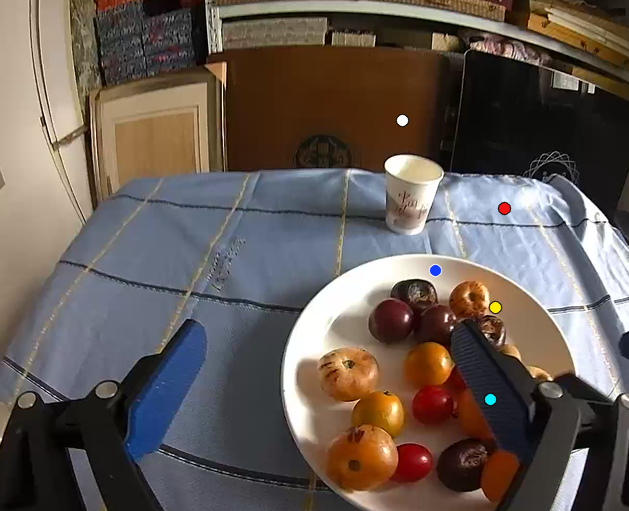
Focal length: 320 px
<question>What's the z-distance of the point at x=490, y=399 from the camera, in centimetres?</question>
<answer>8.0 centimeters.</answer>
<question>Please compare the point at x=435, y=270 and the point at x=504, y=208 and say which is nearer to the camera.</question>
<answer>The point at x=435, y=270.</answer>
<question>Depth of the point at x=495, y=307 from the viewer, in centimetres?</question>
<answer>29.0 centimeters.</answer>
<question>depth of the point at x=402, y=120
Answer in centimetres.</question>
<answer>109.0 centimeters.</answer>
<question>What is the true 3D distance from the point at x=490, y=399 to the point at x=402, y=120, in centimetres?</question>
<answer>118.0 centimeters.</answer>
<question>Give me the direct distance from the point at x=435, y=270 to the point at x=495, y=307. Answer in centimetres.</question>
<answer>7.6 centimeters.</answer>
